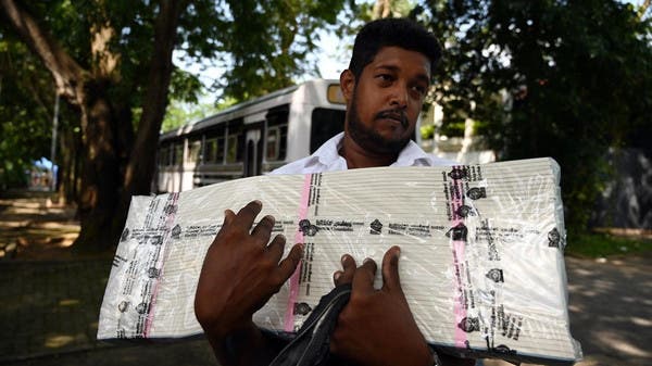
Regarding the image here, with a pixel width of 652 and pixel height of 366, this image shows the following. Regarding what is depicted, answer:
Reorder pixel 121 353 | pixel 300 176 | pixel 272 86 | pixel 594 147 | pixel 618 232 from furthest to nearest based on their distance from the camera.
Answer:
pixel 272 86, pixel 618 232, pixel 594 147, pixel 121 353, pixel 300 176

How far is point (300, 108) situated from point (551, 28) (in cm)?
513

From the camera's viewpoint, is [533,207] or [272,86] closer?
[533,207]

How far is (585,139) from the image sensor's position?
370 inches

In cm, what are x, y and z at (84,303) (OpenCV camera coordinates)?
(-293, 146, 559)

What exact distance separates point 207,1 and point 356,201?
990 cm

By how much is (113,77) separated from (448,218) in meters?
9.44

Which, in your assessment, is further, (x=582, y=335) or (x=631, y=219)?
(x=631, y=219)

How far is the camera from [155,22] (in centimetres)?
818

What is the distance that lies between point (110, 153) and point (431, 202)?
29.3 ft

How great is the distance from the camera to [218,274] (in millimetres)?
958

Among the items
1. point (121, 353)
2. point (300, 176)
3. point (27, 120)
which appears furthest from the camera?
point (27, 120)

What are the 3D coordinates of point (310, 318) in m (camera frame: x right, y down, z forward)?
(-0.03, 0.28, 0.94)

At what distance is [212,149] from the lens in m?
11.8

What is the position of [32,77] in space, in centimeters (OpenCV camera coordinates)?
(-1280, -459, 2009)

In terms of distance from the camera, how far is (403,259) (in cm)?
104

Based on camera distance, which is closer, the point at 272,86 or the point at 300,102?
the point at 300,102

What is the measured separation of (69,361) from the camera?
12.7 feet

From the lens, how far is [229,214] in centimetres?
102

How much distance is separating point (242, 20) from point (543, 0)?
572 centimetres

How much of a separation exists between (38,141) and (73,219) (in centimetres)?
2343

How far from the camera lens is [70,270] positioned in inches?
284

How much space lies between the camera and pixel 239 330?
1.05m
